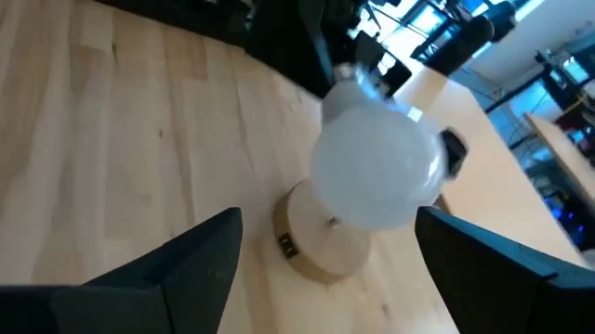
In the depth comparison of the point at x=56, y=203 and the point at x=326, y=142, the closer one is the point at x=326, y=142.
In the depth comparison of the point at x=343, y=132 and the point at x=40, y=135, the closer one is the point at x=343, y=132.
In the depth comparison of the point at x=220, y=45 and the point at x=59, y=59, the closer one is the point at x=59, y=59.
